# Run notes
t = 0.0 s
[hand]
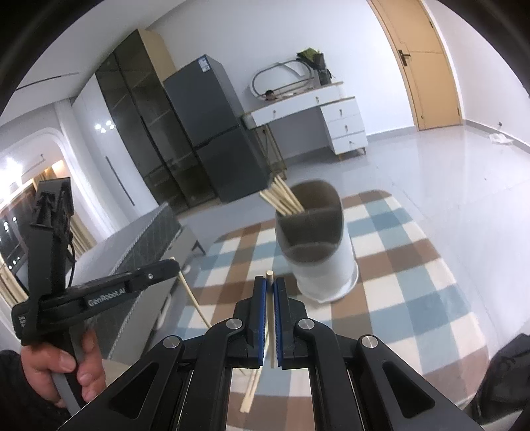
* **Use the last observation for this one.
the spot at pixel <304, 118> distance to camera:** 1914mm
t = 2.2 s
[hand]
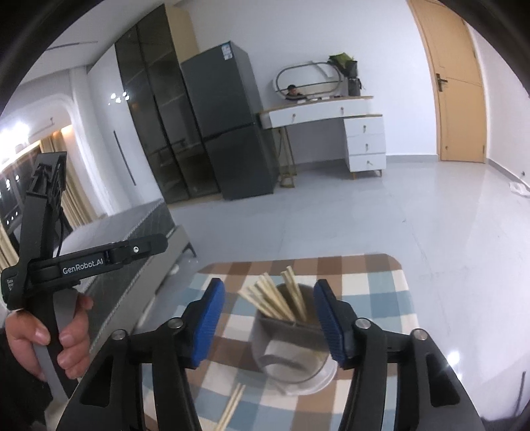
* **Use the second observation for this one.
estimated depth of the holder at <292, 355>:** 239mm
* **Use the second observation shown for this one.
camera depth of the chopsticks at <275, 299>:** 259mm
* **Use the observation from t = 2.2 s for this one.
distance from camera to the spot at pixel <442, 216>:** 965mm
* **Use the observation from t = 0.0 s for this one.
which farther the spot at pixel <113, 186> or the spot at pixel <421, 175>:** the spot at pixel <113, 186>
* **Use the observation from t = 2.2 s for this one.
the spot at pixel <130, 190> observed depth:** 2148mm
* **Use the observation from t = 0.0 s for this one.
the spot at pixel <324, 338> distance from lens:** 63mm
